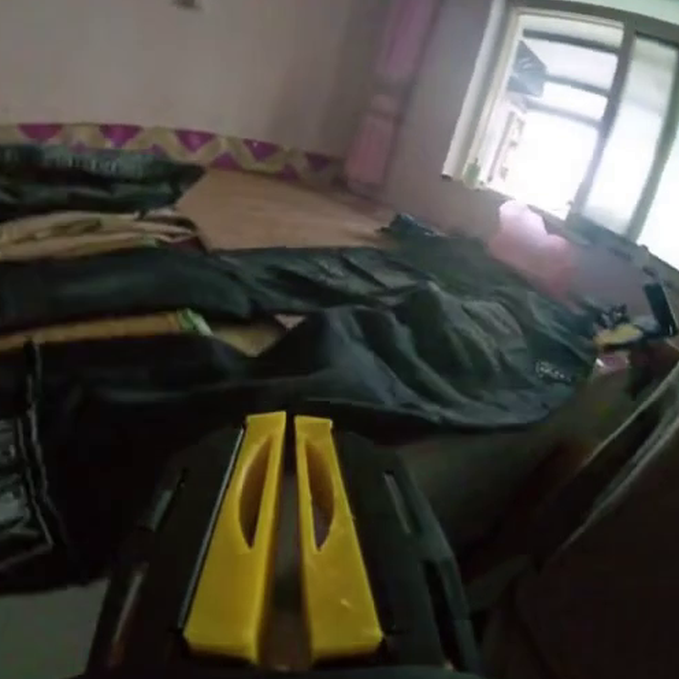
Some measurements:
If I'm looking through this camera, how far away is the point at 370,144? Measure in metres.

2.176 m

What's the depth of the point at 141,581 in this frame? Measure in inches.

2.3 in

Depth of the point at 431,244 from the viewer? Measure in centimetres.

100.3 cm

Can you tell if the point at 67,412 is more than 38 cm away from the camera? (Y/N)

N

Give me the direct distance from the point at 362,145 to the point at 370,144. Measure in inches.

2.0 in

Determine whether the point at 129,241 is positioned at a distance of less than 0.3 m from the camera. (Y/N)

N

